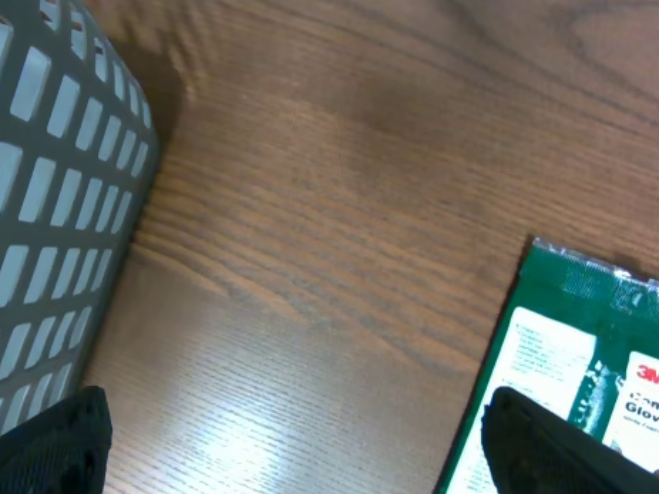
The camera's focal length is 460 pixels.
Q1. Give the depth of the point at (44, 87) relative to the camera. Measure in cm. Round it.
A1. About 16 cm.

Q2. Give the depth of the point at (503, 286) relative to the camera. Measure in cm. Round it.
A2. About 31 cm.

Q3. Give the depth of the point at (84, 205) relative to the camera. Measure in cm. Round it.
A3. About 22 cm.

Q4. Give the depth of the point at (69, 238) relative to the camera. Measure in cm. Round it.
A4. About 21 cm.

